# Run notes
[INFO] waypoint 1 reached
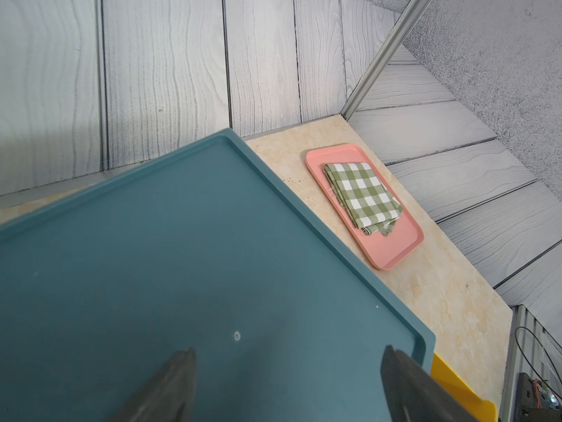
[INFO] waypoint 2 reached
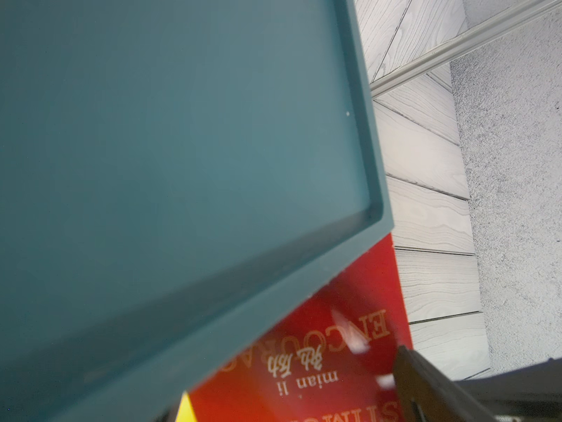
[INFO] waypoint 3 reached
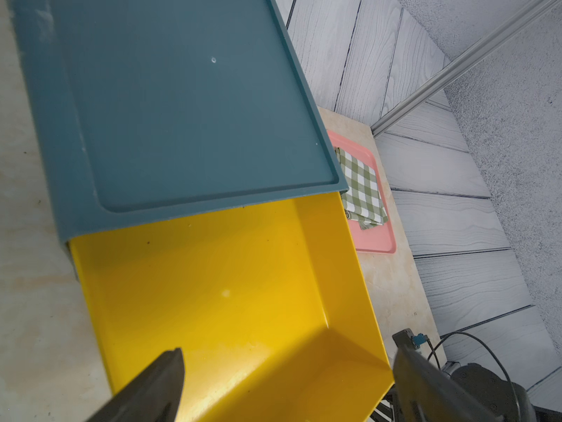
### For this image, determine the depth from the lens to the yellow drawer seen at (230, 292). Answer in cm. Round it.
Estimated at 19 centimetres.

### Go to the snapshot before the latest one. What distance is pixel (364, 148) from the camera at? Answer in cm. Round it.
About 9 centimetres from the camera.

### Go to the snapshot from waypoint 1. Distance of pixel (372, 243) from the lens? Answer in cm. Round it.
Estimated at 50 centimetres.

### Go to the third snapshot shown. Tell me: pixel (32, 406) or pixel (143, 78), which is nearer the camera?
The closer one is pixel (143, 78).

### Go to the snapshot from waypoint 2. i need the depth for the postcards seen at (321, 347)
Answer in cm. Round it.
Estimated at 9 centimetres.

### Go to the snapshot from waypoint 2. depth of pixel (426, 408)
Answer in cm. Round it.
I'd say 7 centimetres.

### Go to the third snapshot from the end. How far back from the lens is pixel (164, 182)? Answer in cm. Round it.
It's roughly 14 centimetres from the lens.

